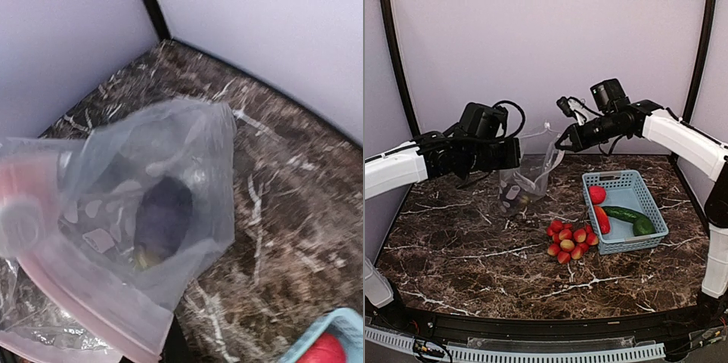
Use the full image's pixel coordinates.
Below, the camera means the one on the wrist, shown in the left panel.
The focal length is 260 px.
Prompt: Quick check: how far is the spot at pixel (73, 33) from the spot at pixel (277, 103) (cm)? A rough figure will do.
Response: Estimated: 50cm.

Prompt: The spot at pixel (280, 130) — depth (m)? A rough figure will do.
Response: About 0.43m from the camera.

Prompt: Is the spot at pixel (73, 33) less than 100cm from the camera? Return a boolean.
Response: True

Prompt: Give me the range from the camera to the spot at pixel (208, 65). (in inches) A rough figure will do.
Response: Maybe 22in.

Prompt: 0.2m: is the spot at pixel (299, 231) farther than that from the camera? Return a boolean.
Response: True

